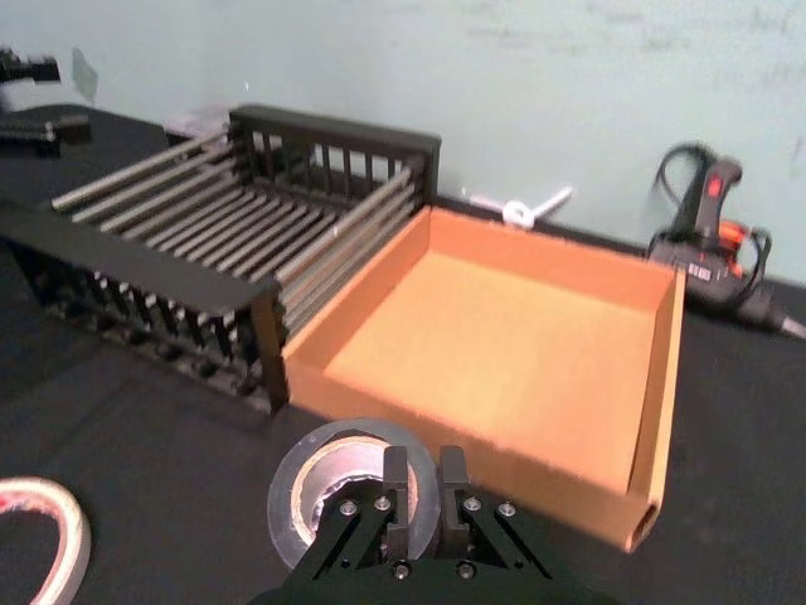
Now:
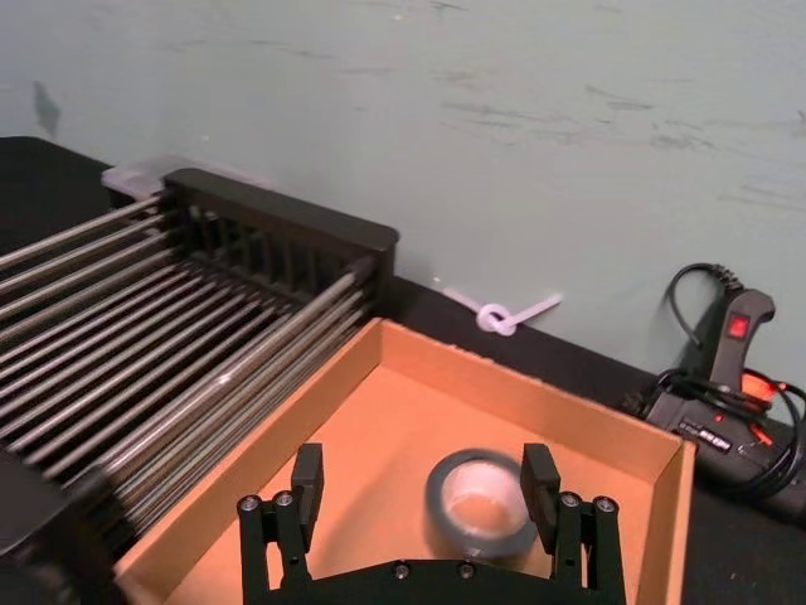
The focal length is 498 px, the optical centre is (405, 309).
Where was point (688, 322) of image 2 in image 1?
[676, 194]
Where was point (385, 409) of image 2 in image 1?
[440, 278]
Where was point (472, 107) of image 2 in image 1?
[494, 32]
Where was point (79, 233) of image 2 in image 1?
[176, 154]
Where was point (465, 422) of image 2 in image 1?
[504, 284]
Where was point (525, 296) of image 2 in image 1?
[541, 193]
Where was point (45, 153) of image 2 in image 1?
[86, 115]
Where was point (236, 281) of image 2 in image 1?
[296, 197]
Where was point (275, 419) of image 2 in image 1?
[366, 272]
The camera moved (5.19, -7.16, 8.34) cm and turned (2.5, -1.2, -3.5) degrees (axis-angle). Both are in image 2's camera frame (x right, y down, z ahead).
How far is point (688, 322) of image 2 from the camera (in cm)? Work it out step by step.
Match in image 1: (676, 194)
Lens distortion: small
Without the rotation = (676, 194) rotated by (-2.5, 1.2, 3.5) degrees = (693, 233)
Shift in y = 233 - 322 = -89 px
Pixels from centre = 233 - 309 = -76 px
Depth = (focal length * move down - pixels from centre * move ahead) / shift = (498 * (-7.16) - (-76) * 8.34) / (-89) = (-3565.68 - (-633.84)) / (-89) = -2931.84 / (-89) = 32.9 cm
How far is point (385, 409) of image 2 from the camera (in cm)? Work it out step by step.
Match in image 1: (440, 278)
Lens distortion: small
Without the rotation = (440, 278) rotated by (-2.5, 1.2, 3.5) degrees = (452, 302)
Shift in y = 302 - 409 = -107 px
Pixels from centre = 302 - 309 = -7 px
Depth = (focal length * move down - pixels from centre * move ahead) / shift = (498 * (-7.16) - (-7) * 8.34) / (-107) = (-3565.68 - (-58.38)) / (-107) = -3507.3 / (-107) = 32.8 cm
